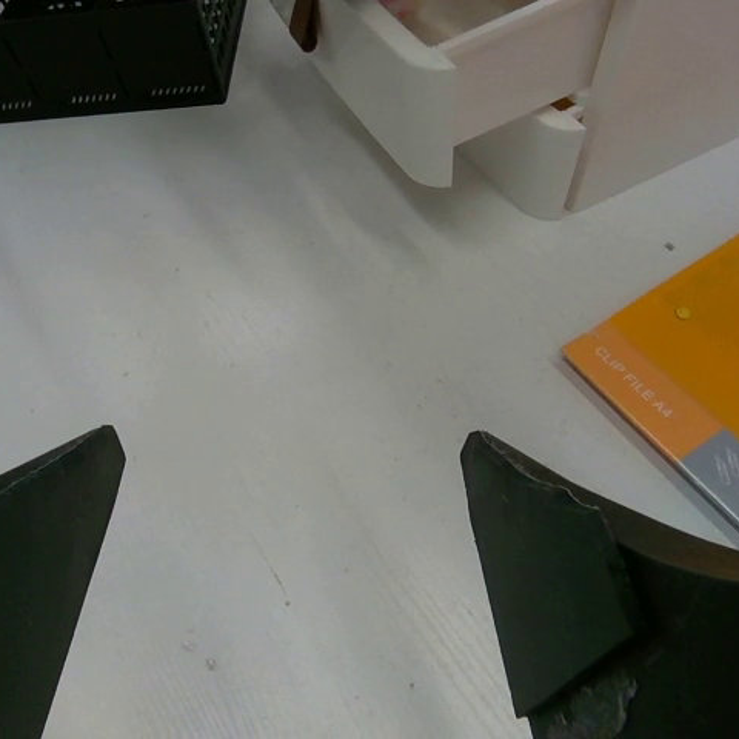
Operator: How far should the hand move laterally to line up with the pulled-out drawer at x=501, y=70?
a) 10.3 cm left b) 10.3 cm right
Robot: b) 10.3 cm right
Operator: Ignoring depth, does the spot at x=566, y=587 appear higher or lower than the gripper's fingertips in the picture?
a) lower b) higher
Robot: a) lower
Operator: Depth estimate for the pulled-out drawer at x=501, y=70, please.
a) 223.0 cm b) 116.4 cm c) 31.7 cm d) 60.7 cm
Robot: c) 31.7 cm
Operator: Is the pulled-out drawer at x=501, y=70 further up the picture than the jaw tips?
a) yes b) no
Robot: a) yes
